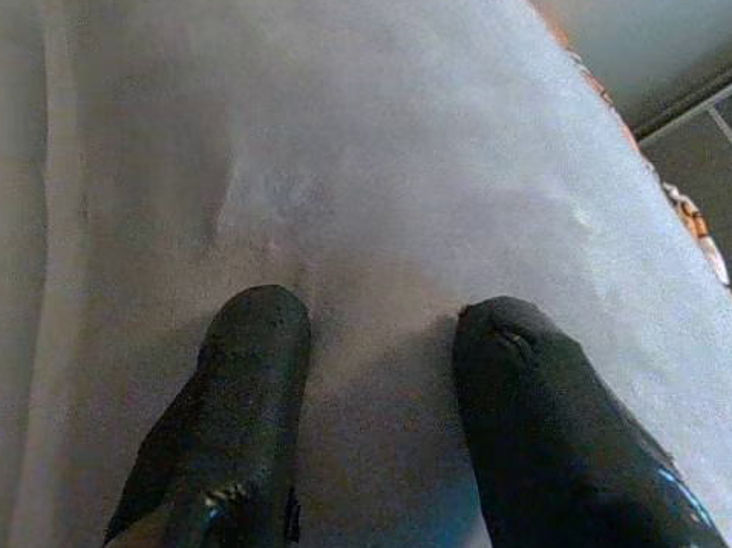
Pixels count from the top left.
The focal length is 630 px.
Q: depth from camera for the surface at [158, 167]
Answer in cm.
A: 13.0 cm
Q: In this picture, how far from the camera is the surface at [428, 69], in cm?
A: 14.2 cm
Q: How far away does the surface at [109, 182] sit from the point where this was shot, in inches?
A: 5.4 in
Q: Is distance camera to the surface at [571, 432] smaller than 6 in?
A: Yes
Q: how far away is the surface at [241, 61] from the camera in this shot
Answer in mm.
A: 138 mm
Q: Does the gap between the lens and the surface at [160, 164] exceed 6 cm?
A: Yes
